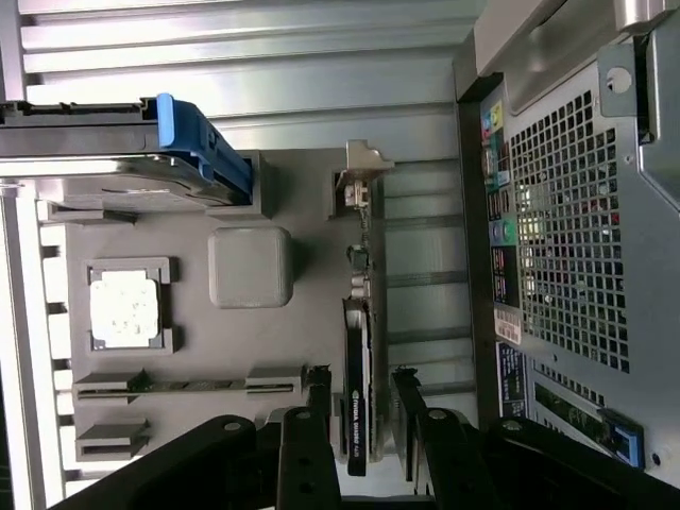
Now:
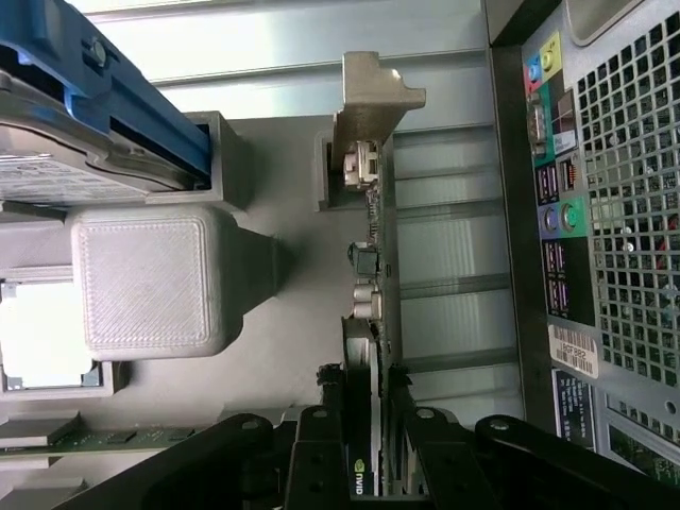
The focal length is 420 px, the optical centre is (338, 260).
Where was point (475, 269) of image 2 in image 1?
[443, 266]
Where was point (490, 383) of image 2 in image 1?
[451, 352]
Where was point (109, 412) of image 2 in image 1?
[168, 368]
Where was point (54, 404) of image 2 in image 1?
[125, 361]
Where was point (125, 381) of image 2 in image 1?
[180, 345]
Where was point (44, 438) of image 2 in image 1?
[124, 383]
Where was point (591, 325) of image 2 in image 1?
[518, 307]
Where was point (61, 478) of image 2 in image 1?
[129, 417]
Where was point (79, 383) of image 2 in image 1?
[147, 345]
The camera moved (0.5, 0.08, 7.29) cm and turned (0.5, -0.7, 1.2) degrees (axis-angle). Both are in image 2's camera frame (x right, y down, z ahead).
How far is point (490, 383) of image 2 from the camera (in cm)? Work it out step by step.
Match in image 1: (451, 352)
Lens distortion: small
With the camera's turn undone = (451, 352) rotated by (-0.5, 0.7, -1.2) degrees = (459, 354)
Shift in x = 459 - 490 = -31 px
Pixels from centre = 459 - 338 = 121 px
Depth = (focal length × move right - pixels from centre × move ahead) / shift = (420 × 0.5 - 121 × 7.29) / (-31) = (210 - 882.09) / (-31) = -672.09 / (-31) = 21.7 cm
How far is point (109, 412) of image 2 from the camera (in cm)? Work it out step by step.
Match in image 1: (168, 368)
Lens distortion: small
With the camera's turn undone = (168, 368) rotated by (-0.5, 0.7, -1.2) degrees = (176, 375)
Shift in x = 176 - 109 = 67 px
Pixels from centre = 176 - 338 = -162 px
Depth = (focal length × move right - pixels from centre × move ahead) / shift = (420 × 0.5 - (-162) × 7.29) / 67 = (210 - (-1180.98)) / 67 = 1390.98 / 67 = 20.8 cm
